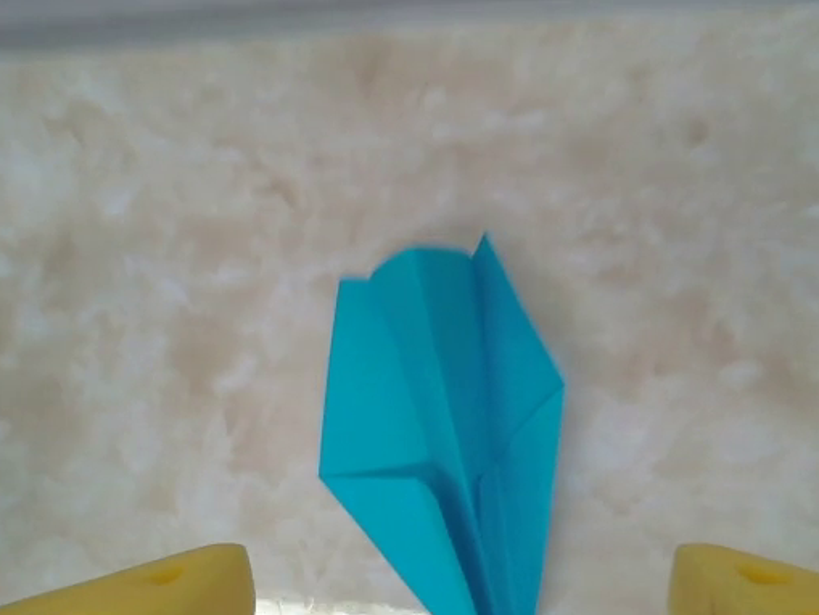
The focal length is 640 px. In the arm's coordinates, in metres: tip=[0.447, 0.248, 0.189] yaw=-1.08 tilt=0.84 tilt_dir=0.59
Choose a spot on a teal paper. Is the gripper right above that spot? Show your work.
Teal paper: at (456, 544)
Going straight down, the gripper lands at: (509, 584)
Offset right in the image ≈ -0.021 m
Offset up in the image ≈ 0.016 m
Image right, in the arm's axes = (cos(yaw), sin(yaw)) = (cos(-1.08), sin(-1.08)) = (0.471, -0.882)
Image up, in the arm's axes = (-sin(yaw), cos(yaw)) = (0.882, 0.471)
Move = offset right × image right + offset up × image up = -0.021 × (0.471, -0.882) + 0.016 × (0.882, 0.471) = (0.004, 0.026) m
Goal = tip + move = (0.447, 0.248) + (0.004, 0.026) = (0.451, 0.274) m
Distance to move = √(0.004² + 0.026²) = 0.026 m
Lined up (within 0.02 m)? 0.026 ≥ 0.02, so no
